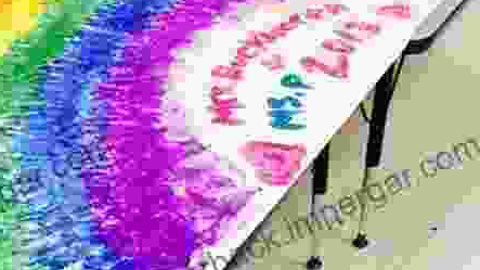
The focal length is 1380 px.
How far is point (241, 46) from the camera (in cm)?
251.9
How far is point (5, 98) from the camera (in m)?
2.398
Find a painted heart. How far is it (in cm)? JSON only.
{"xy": [274, 161], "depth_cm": 223.1}
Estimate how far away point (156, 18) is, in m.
2.599
